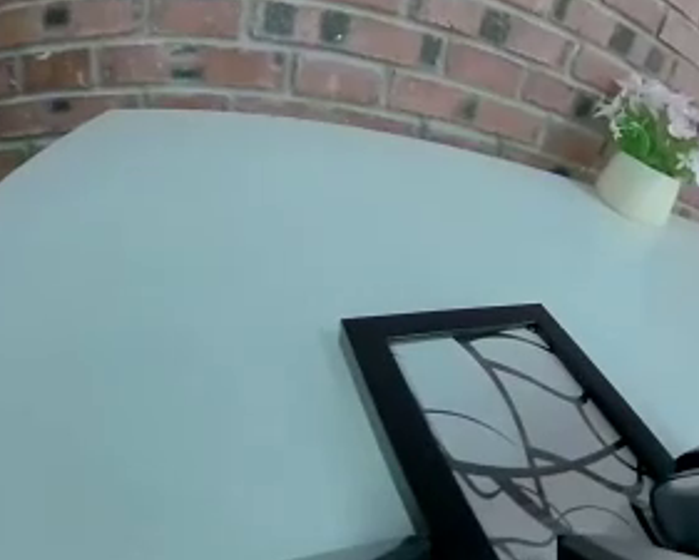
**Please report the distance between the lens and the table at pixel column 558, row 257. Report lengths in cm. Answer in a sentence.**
The distance from the camera to the table at pixel column 558, row 257 is 27.6 centimetres.

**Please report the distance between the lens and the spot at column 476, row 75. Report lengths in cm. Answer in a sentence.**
The distance from the camera to the spot at column 476, row 75 is 47.1 centimetres.

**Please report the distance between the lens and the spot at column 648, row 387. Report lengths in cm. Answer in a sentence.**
The distance from the camera to the spot at column 648, row 387 is 15.9 centimetres.

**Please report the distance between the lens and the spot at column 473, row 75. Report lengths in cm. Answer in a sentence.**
The distance from the camera to the spot at column 473, row 75 is 47.1 centimetres.

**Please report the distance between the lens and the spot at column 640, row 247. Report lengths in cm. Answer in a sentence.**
The distance from the camera to the spot at column 640, row 247 is 34.5 centimetres.

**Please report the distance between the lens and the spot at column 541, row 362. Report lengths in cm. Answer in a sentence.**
The distance from the camera to the spot at column 541, row 362 is 15.3 centimetres.

